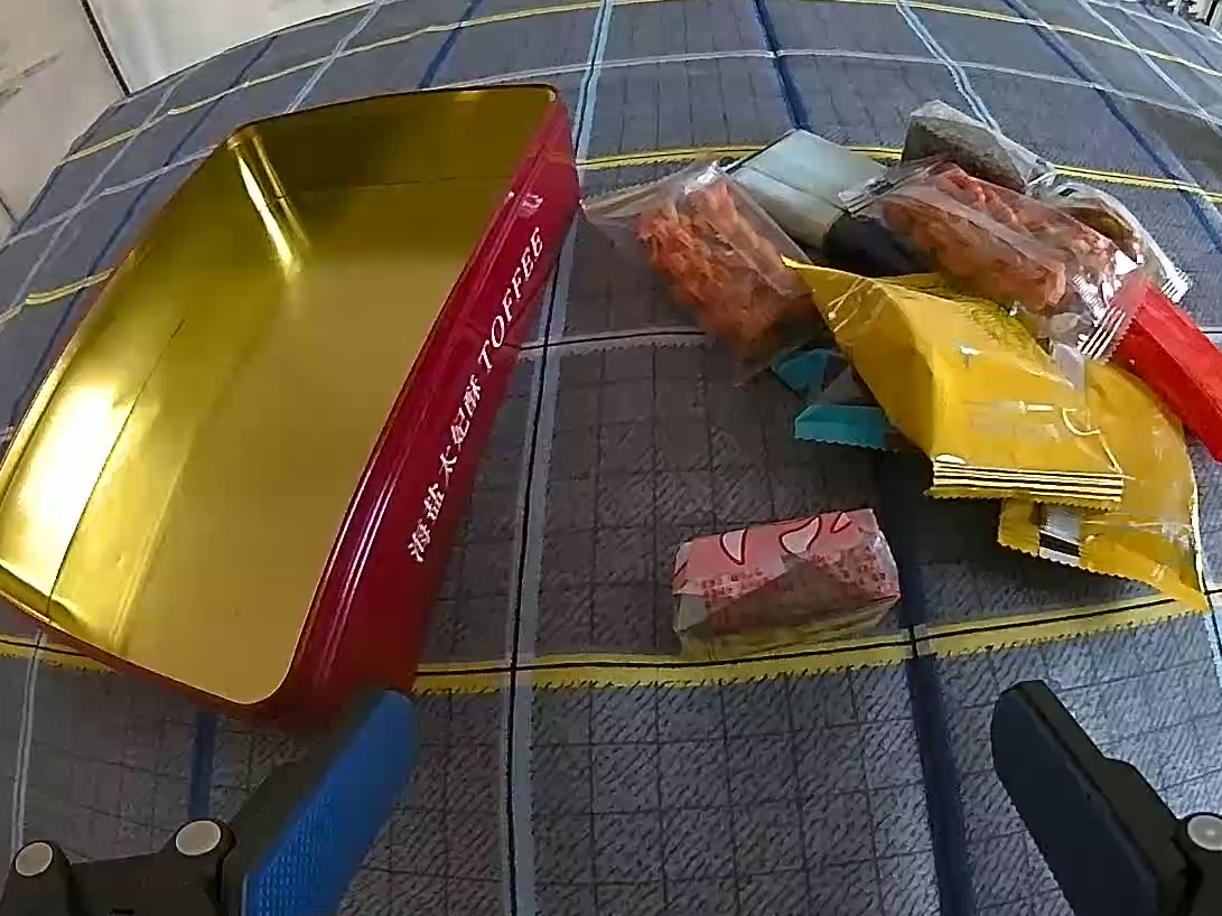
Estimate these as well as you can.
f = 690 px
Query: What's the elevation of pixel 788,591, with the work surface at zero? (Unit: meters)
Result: It's 0.029m up.
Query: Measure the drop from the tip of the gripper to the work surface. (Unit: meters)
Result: The drop is 0.037m.
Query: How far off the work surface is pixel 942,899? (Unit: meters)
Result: Its height is 0.000m.
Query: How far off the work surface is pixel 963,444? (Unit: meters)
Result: Its height is 0.047m.
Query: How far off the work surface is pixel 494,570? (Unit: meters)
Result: Its height is 0.000m.
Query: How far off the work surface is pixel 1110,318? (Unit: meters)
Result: Its height is 0.033m.
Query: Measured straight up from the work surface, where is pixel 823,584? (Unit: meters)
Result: It's 0.030m up.
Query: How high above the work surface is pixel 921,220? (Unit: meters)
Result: It's 0.030m up.
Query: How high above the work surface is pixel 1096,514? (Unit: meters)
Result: Its height is 0.017m.
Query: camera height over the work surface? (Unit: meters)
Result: The camera is at 0.168m.
